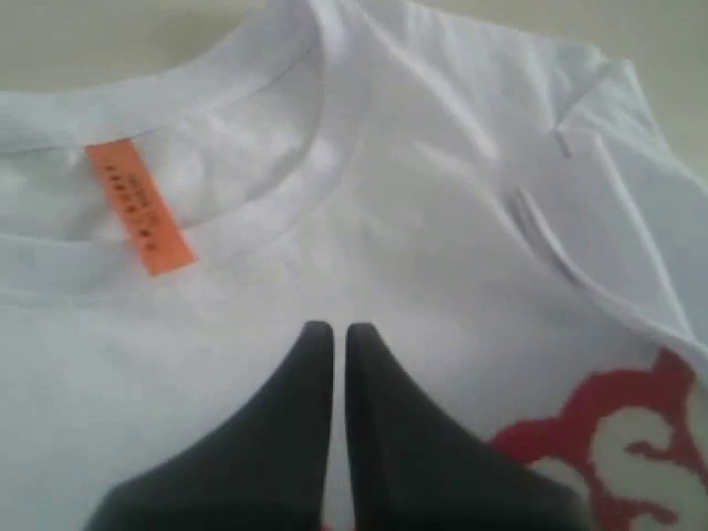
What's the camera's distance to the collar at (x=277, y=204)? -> The camera is 0.188 meters from the collar at (x=277, y=204).
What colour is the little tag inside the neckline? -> Orange with dark print
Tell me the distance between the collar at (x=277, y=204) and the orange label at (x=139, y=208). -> I'd say 0.044 meters.
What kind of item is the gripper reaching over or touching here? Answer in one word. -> Shirt
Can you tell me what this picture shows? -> Two dark gripper fingers are positioned over a white garment with an orange neck tag and a red and white print, lying on a pale surface.
